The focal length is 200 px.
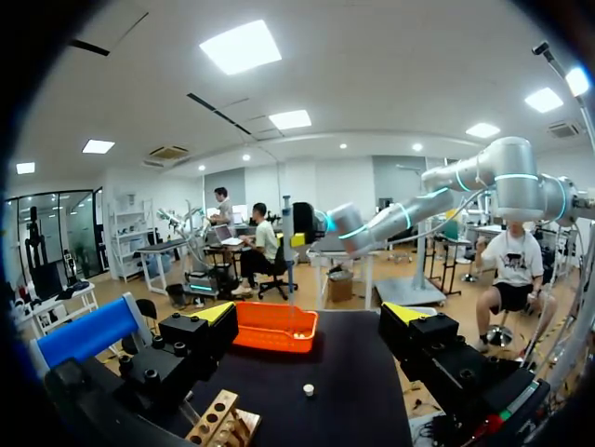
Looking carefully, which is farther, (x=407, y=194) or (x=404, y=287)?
(x=407, y=194)

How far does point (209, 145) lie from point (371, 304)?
404.8 cm

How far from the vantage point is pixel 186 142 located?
2.979 metres

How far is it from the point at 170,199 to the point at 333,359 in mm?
5800

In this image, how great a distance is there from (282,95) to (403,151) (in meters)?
3.708

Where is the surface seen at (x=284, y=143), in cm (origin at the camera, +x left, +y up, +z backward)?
(45.3, 185.9, -383.8)

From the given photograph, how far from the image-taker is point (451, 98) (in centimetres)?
168.2

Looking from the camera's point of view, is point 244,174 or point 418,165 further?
point 244,174

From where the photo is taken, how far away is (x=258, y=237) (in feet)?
7.922

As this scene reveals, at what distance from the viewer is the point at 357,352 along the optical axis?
483mm

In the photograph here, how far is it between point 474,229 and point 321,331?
3707 millimetres

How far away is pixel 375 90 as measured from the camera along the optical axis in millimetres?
1952

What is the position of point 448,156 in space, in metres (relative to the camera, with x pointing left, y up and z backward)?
(-4.164, 2.218, -4.378)

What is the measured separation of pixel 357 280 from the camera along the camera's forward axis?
9.686 ft

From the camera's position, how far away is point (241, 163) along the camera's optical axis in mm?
5032

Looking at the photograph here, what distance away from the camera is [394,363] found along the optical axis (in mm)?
408

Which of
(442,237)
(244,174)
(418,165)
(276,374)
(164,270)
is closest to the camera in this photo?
(276,374)

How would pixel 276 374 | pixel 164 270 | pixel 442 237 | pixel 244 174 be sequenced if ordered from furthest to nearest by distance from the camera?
pixel 244 174 → pixel 164 270 → pixel 442 237 → pixel 276 374

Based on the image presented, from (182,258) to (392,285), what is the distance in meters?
4.598

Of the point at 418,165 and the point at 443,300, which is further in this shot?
the point at 418,165

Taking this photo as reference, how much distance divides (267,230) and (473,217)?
4767 mm

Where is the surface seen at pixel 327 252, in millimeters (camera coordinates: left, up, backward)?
(-196, -188, -1818)

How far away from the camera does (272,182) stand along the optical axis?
5.526 meters
